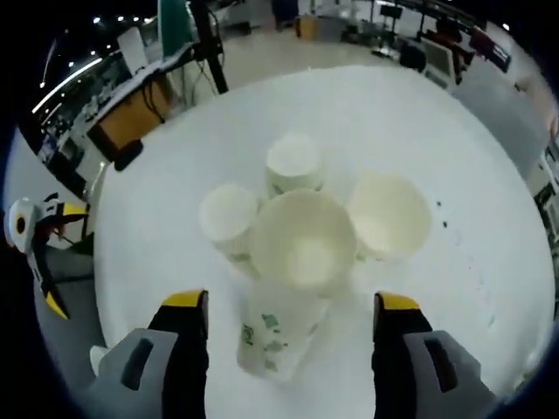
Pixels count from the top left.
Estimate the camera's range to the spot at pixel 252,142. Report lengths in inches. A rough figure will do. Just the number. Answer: 11
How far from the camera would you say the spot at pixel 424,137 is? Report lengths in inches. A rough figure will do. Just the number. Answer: 11
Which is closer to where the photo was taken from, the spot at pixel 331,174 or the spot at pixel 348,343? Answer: spot at pixel 348,343
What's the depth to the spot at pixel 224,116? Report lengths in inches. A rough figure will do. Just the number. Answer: 13
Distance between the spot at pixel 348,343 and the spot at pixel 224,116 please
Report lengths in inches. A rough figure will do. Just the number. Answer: 17
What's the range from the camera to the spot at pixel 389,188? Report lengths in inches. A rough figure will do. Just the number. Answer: 5
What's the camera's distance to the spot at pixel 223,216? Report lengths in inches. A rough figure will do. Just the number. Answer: 5
